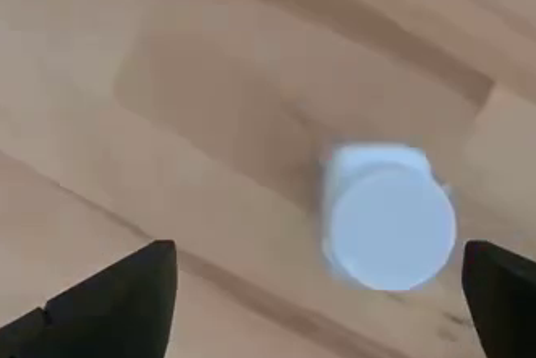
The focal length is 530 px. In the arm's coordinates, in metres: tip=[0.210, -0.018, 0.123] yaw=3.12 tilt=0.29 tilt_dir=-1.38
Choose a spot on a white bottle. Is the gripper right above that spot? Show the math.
White bottle: at (389, 219)
Going straight down, the gripper lands at: (320, 210)
Error right in the picture ≈ 0.021 m
Error up in the picture ≈ -0.001 m
Picture right, in the arm's axes = (cos(yaw), sin(yaw)) = (cos(3.12), sin(3.12)) = (-1.000, 0.022)
Picture up, in the arm's axes = (-sin(yaw), cos(yaw)) = (-0.022, -1.000)
Move = error right × picture right + error up × picture up = 0.021 × (-1.000, 0.022) + (-0.001) × (-0.022, -1.000) = (-0.021, 0.001) m
New position = tip + move = (0.210, -0.018) + (-0.021, 0.001) = (0.189, -0.017) m
Length of the move = √((-0.021)² + 0.001²) = 0.021 m
Lined up (within 0.02 m)? 0.021 ≥ 0.02, so no
